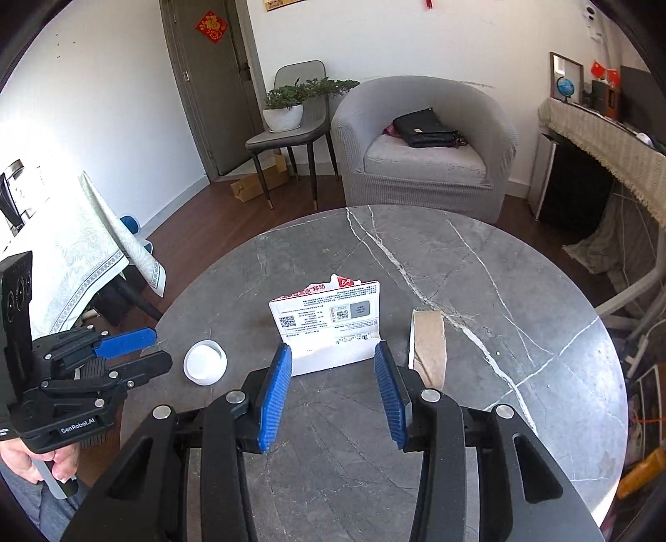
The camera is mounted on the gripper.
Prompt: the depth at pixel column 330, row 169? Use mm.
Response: 1657

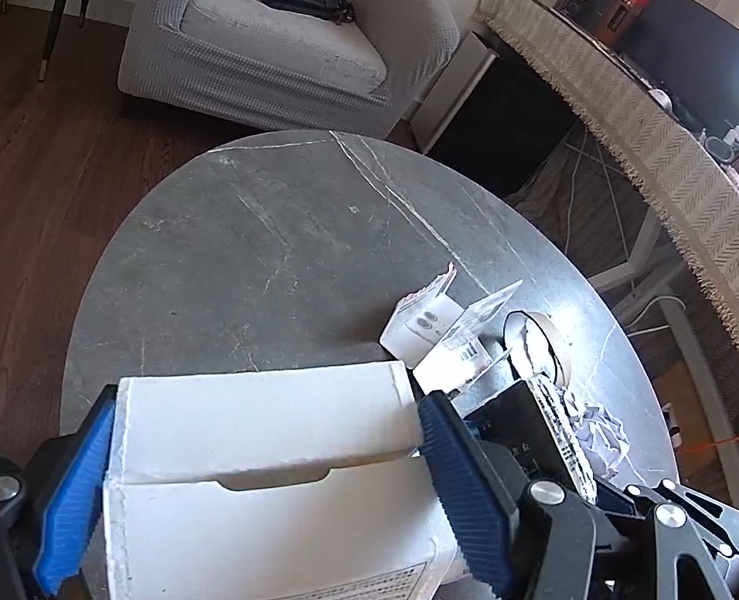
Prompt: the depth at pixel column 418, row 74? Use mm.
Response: 1020

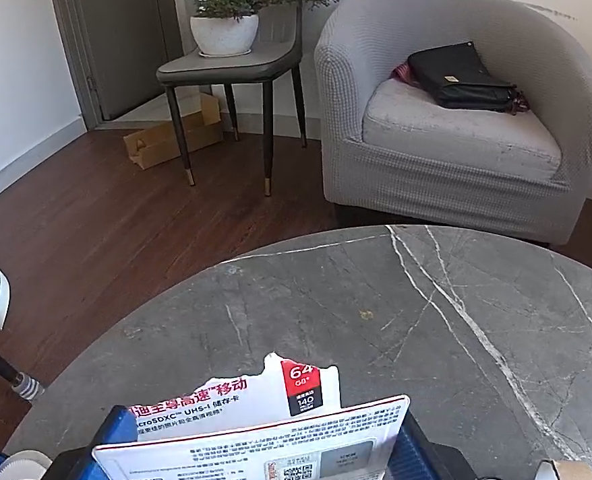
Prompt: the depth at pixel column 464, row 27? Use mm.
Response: 1127

